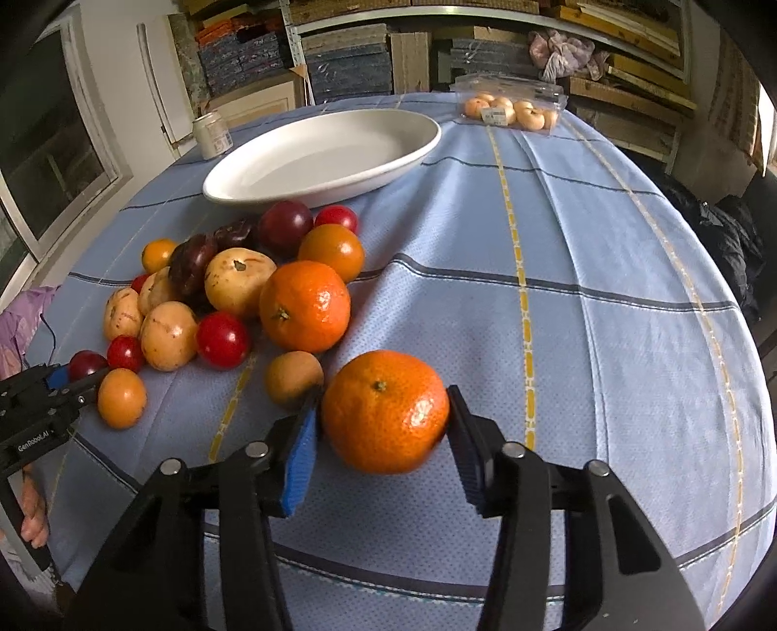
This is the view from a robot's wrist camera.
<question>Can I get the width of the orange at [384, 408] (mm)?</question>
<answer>43</answer>
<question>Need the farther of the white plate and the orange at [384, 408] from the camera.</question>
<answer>white plate</answer>
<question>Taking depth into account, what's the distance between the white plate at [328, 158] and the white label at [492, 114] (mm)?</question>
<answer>261</answer>
